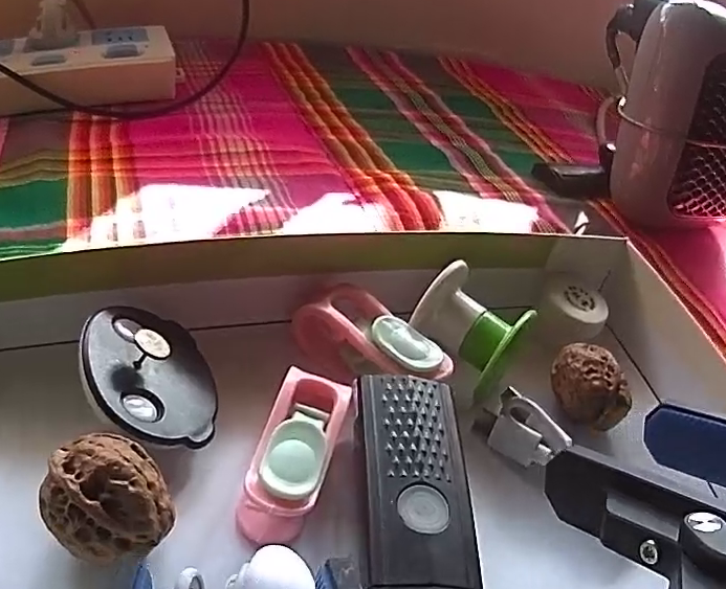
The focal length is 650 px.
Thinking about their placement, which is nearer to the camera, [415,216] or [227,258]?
[227,258]

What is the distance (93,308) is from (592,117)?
1.413 ft

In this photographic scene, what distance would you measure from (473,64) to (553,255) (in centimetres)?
33.5

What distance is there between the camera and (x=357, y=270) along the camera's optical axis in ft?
0.685

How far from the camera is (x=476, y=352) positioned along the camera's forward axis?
7.60 inches

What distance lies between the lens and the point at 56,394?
0.170m

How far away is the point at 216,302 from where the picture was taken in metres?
0.196

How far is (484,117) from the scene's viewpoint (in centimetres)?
42.0

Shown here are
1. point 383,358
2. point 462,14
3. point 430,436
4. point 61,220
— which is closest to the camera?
point 430,436

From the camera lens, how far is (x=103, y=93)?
325mm

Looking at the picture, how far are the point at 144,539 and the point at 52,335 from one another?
0.084 metres

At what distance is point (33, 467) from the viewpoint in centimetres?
15.0

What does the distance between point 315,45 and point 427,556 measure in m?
0.423

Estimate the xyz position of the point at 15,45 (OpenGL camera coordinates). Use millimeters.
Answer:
(-201, 164, -335)

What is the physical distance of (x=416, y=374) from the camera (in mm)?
179

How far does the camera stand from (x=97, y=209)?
24.4 centimetres

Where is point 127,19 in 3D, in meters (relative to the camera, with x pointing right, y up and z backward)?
(-0.159, 0.208, -0.421)

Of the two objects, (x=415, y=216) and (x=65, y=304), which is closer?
(x=65, y=304)

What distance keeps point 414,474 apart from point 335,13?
1.365 ft

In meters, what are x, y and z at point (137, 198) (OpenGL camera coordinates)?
(-0.091, 0.042, -0.254)

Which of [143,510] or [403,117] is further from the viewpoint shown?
[403,117]

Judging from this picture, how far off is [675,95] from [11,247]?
0.313 metres

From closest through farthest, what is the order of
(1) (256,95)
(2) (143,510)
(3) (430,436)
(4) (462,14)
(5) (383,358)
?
(2) (143,510) < (3) (430,436) < (5) (383,358) < (1) (256,95) < (4) (462,14)
